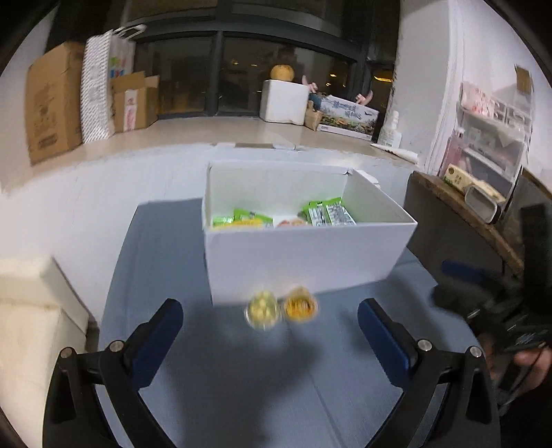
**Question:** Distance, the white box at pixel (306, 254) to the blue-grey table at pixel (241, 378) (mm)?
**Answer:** Best guess: 155mm.

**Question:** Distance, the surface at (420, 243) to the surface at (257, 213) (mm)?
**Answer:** Best guess: 960mm.

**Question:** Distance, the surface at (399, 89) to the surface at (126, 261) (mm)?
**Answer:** Best guess: 1080mm.

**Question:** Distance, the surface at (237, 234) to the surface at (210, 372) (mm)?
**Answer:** Best guess: 151mm.

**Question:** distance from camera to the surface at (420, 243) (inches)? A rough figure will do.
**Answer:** Around 36in.

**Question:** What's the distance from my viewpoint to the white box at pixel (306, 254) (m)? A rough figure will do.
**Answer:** Depth: 0.23m.

